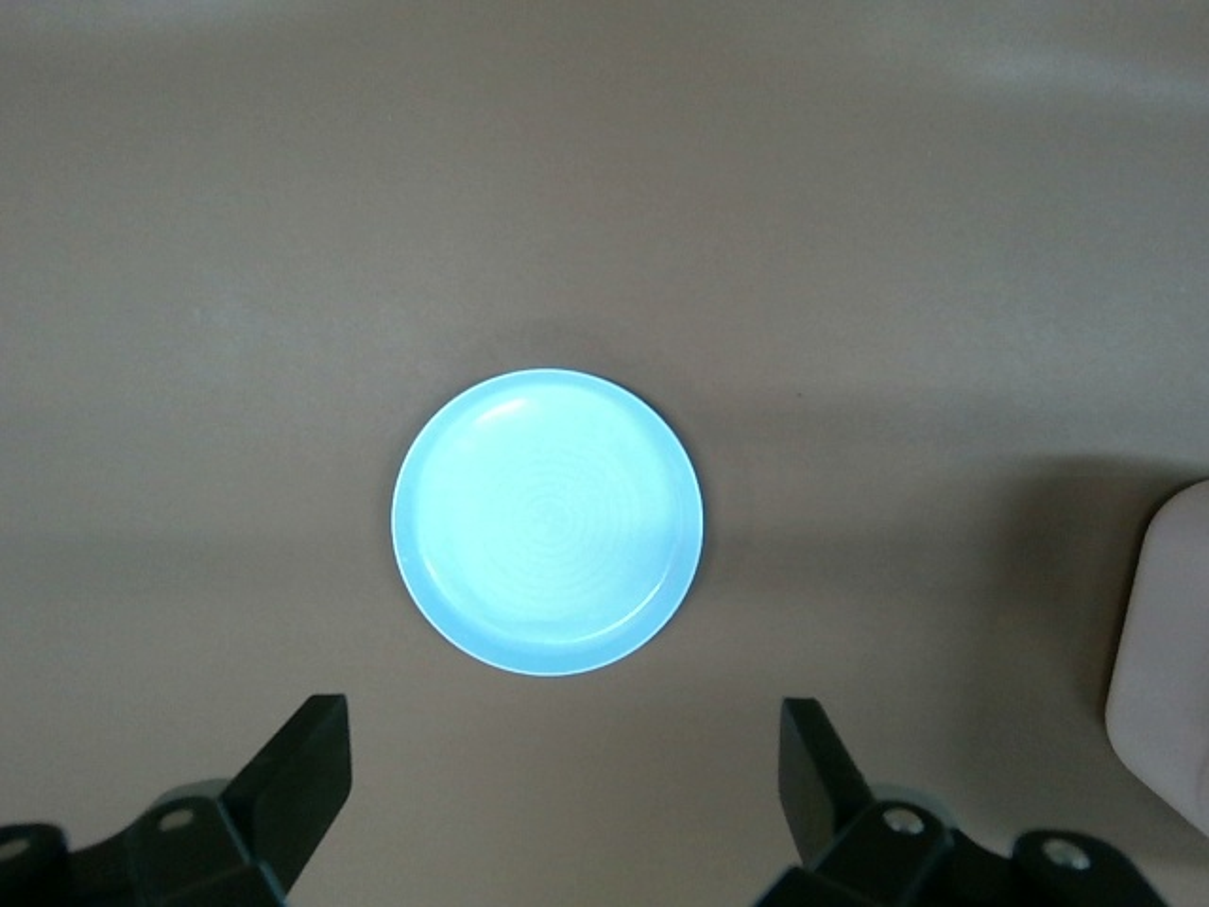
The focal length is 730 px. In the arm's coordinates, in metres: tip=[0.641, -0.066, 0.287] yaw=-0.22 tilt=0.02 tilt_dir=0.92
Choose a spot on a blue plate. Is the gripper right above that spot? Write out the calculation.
Blue plate: at (548, 524)
Spot straight below the gripper: (590, 531)
Error right in the image ≈ -0.026 m
Error up in the image ≈ 0.005 m
Image right, in the arm's axes = (cos(yaw), sin(yaw)) = (cos(-0.22), sin(-0.22)) = (0.976, -0.218)
Image up, in the arm's axes = (-sin(yaw), cos(yaw)) = (0.218, 0.976)
Move = error right * image right + error up * image up = -0.026 * (0.976, -0.218) + 0.005 * (0.218, 0.976) = (-0.024, 0.011) m
Target = tip + move = (0.641, -0.066) + (-0.024, 0.011) = (0.617, -0.055) m
Length of the move = sqrt((-0.024)^2 + 0.011^2) = 0.026 m
Lined up (within 0.02 m)? 0.026 >= 0.02, so no
